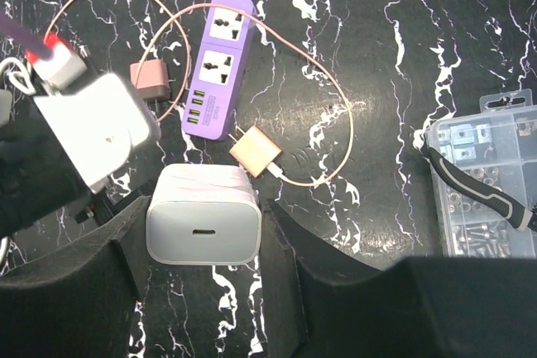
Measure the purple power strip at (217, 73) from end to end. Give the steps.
True size: about 14.1 cm
Endpoints: (202, 136), (233, 12)
Size in pixels = sqrt((233 - 202)^2 + (136 - 12)^2) = 128 px
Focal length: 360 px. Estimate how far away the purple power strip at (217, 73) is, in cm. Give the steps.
Depth = focal length * true size / size in pixels = 360 * 14.1 / 128 = 39.7 cm
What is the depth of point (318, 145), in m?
0.40
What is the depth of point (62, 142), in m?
0.18
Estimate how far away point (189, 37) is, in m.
0.43
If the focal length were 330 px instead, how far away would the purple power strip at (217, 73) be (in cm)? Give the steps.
Depth = focal length * true size / size in pixels = 330 * 14.1 / 128 = 36.4 cm
